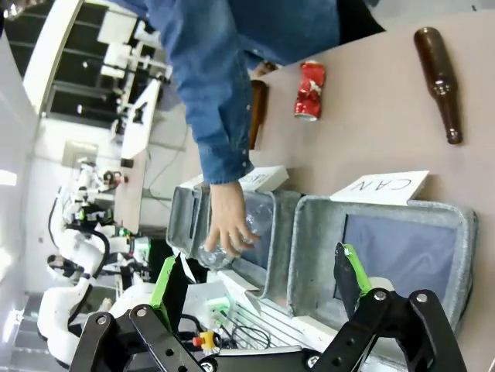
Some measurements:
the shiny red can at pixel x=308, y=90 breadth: 2.0 inches.
